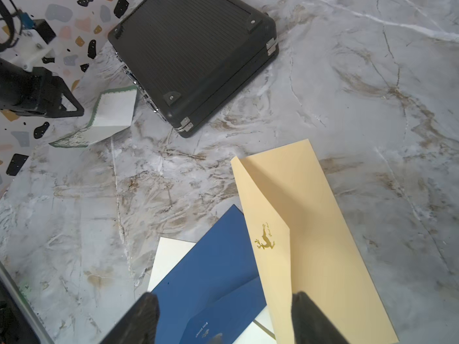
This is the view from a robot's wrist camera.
> How far forward is the cream sheet seen at column 169, row 258, measured from the fingertips along where the gripper points?
16.5 cm.
> Say whether the blue envelope seen at column 208, row 264 is less than 15 cm from the pincer tips. Yes or no?
No.
> left or right for the cream sheet seen at column 169, row 258
Left.
